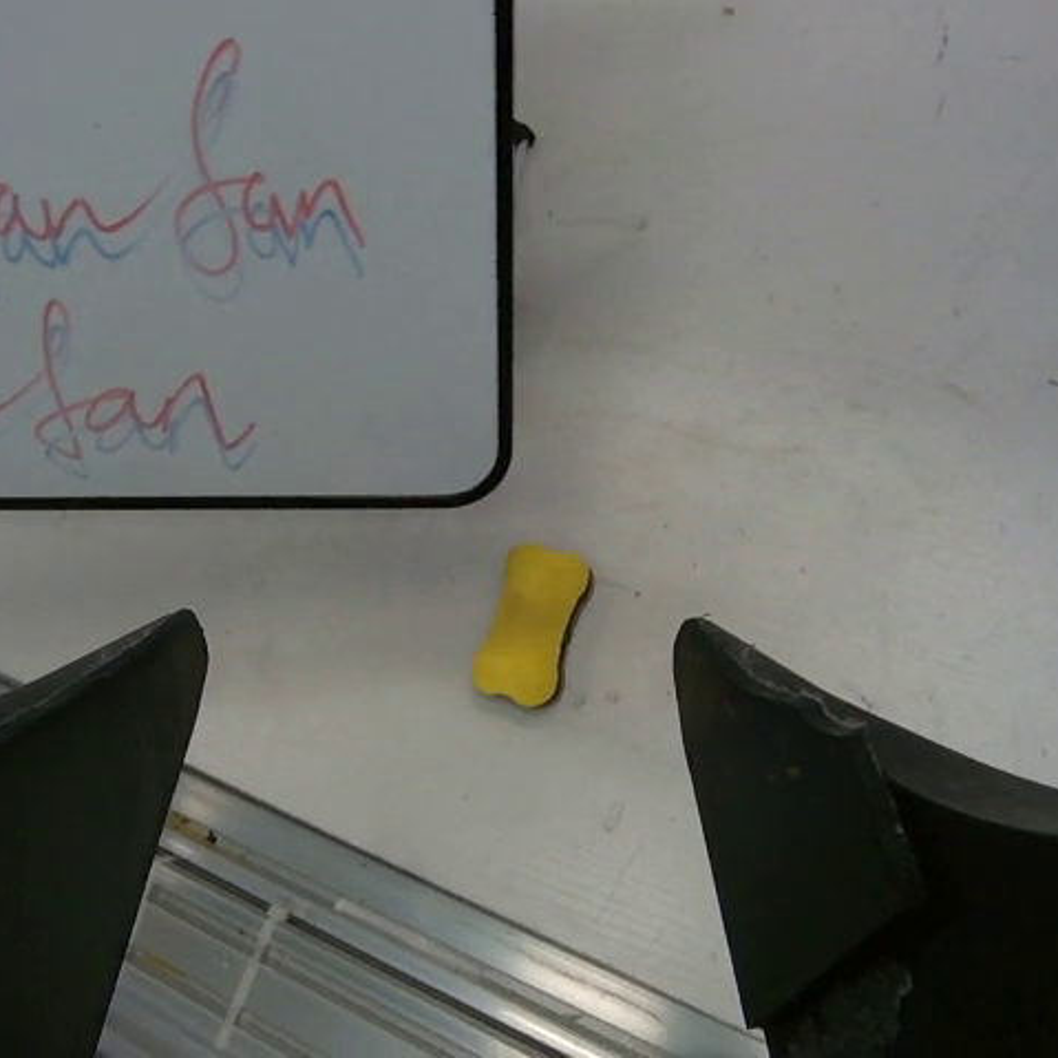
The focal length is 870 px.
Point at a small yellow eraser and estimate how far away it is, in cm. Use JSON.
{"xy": [533, 623], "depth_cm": 39.1}
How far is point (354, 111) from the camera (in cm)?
24.5
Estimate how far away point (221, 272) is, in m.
0.271
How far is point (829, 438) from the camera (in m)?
0.393
